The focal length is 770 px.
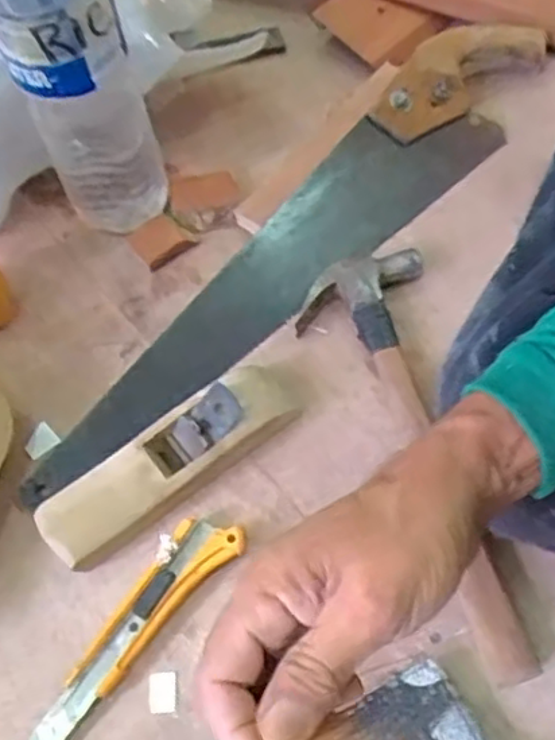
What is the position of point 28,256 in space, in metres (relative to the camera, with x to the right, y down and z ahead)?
(-0.191, -0.087, 0.615)

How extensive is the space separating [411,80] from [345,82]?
0.217 ft

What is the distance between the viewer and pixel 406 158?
0.62 m

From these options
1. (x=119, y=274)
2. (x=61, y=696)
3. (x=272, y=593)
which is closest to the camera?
(x=272, y=593)

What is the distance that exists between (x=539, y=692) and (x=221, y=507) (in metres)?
0.23

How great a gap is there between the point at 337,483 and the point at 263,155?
29.1 cm

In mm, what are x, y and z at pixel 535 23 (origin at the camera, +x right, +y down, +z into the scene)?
(228, -305, 674)

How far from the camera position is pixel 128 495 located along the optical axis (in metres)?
0.50

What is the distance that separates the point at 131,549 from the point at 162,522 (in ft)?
0.08

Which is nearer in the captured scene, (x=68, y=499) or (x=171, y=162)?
(x=68, y=499)

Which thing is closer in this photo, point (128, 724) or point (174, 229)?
point (128, 724)

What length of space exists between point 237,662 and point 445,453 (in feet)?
0.40

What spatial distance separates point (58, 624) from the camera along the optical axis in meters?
0.49

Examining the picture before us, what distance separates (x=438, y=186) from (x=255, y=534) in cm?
32.0

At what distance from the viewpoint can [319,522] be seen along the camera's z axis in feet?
1.05

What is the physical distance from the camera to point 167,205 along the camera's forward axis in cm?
62.3

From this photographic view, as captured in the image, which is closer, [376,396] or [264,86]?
[376,396]

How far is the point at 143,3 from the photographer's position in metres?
0.62

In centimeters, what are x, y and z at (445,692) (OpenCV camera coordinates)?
(9.8, 18.8, 44.0)

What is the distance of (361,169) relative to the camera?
605mm

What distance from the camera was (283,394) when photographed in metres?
0.54

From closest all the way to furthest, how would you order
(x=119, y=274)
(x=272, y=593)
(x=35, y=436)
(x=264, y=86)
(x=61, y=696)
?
1. (x=272, y=593)
2. (x=61, y=696)
3. (x=35, y=436)
4. (x=119, y=274)
5. (x=264, y=86)

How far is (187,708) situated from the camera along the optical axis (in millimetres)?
461
